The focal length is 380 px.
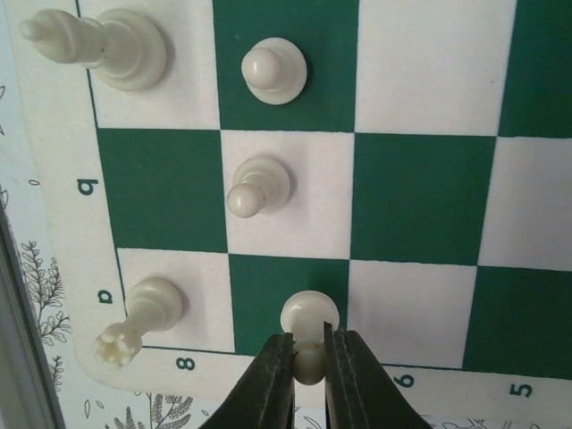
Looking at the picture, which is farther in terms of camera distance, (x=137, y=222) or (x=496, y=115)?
(x=137, y=222)

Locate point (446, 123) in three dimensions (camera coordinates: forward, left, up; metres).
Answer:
(0.098, -0.042, 0.024)

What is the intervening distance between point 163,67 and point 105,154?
3.2 centimetres

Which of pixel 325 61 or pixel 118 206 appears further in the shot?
pixel 118 206

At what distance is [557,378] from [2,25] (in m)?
0.194

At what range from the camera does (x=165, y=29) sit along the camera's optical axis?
103 mm

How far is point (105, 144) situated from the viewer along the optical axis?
4.53 inches

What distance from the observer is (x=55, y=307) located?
0.453 feet

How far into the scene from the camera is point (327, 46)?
0.097 metres

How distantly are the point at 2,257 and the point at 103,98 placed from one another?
0.272ft

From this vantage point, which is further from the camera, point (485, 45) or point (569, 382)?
point (569, 382)

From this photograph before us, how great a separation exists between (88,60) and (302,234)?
68mm

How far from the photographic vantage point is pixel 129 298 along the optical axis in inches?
4.95

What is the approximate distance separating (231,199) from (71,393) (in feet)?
0.380

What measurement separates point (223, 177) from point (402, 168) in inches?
1.99

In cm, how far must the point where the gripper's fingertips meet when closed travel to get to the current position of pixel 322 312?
1.3

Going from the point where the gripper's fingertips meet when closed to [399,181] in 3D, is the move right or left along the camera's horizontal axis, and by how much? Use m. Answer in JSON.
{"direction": "right", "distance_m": 0.024}

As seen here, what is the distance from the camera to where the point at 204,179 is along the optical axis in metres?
0.113

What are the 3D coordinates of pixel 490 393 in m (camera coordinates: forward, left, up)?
(0.120, -0.067, -0.059)

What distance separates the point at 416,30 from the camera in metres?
0.093

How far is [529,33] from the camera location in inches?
3.49

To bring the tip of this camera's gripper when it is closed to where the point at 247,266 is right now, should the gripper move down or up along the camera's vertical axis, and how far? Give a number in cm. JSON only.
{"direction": "up", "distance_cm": 1.9}

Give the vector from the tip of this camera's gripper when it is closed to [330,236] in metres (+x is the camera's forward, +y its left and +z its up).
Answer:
(0.018, -0.005, 0.028)

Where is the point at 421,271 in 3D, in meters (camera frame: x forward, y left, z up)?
(0.111, -0.040, -0.017)

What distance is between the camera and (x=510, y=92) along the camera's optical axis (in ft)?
0.305
